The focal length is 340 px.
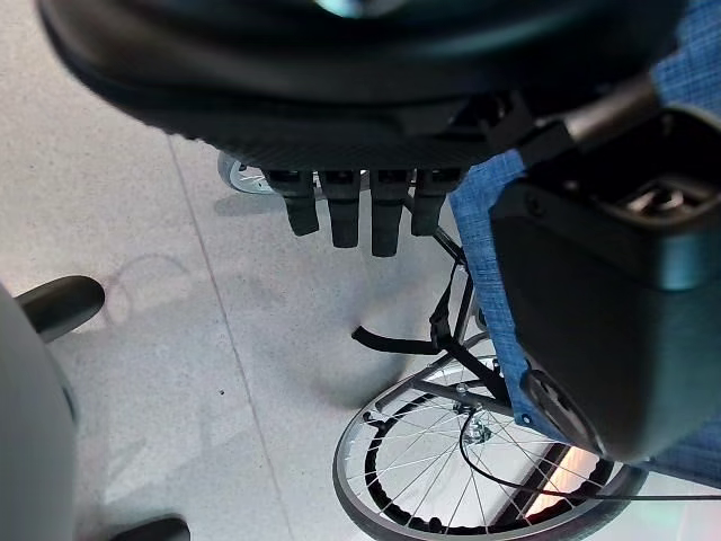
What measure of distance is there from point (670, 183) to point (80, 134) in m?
0.69

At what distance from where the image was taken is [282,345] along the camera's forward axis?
0.69 m

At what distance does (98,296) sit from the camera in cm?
52.1

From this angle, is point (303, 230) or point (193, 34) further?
point (303, 230)

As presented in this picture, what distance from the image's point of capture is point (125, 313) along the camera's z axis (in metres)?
0.55

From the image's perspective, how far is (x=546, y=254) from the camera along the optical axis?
0.06 meters

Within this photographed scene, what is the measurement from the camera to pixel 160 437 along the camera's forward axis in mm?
591

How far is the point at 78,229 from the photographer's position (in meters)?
0.51

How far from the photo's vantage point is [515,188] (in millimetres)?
61

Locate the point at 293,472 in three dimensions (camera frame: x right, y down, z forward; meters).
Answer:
(-0.175, 0.401, 0.720)

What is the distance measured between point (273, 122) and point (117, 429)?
0.69 meters

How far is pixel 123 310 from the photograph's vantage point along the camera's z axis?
550mm

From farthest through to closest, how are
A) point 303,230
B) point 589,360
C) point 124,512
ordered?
point 124,512
point 303,230
point 589,360

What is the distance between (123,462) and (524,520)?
24.92 inches

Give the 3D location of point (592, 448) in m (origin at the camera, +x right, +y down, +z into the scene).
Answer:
(0.052, 0.040, 0.082)

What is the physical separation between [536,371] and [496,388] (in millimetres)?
503

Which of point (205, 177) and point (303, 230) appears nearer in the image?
point (303, 230)

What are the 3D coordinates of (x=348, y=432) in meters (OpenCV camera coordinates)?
(-0.050, 0.270, 0.616)

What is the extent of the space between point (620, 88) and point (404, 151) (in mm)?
38

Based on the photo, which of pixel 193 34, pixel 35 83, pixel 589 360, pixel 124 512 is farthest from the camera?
pixel 124 512

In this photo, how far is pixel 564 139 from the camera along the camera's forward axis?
0.176 feet

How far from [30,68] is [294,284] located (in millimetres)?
494

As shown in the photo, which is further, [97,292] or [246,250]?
[246,250]
